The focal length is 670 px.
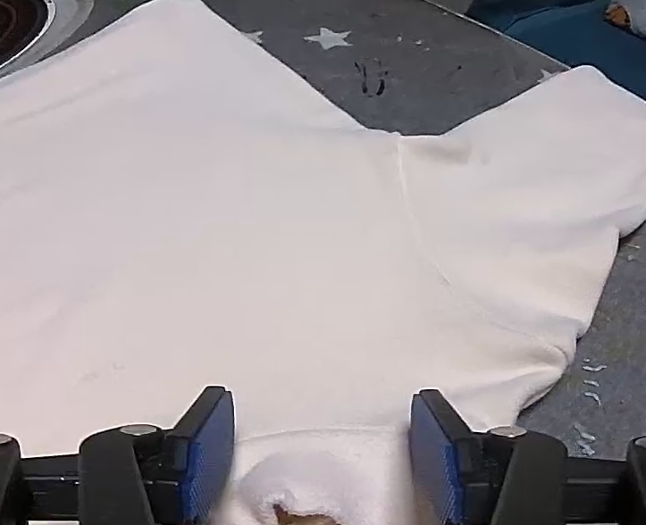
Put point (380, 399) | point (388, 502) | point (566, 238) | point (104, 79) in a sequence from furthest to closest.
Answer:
point (104, 79) → point (566, 238) → point (380, 399) → point (388, 502)

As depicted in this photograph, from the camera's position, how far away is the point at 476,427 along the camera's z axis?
0.586ft

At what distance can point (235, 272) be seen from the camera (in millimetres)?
229

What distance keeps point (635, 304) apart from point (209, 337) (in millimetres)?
157

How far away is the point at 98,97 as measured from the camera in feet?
1.044

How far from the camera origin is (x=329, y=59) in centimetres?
36.9

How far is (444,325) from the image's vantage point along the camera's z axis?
21.2cm

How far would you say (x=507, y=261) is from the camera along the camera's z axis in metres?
0.235

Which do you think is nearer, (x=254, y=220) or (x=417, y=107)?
(x=254, y=220)

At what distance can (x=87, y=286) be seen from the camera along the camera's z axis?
0.736ft

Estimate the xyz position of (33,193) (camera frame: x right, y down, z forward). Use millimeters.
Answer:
(-122, -29, 261)

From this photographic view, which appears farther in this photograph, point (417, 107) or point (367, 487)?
point (417, 107)

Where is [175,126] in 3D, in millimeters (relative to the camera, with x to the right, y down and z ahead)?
(-68, -63, 299)

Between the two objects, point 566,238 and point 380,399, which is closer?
point 380,399

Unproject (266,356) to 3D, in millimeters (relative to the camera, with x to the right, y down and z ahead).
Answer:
(-17, 29, 202)

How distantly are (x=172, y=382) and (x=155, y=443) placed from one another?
8.9 centimetres

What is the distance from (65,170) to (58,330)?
3.70 inches

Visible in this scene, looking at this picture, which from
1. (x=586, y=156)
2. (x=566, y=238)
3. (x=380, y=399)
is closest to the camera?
(x=380, y=399)

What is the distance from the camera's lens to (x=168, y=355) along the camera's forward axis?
0.203 meters

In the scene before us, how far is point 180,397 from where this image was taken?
190 mm

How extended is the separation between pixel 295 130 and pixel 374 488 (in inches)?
7.07

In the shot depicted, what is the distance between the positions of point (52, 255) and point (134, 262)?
3.3 centimetres

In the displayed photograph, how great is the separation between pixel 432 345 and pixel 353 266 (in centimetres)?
4.2
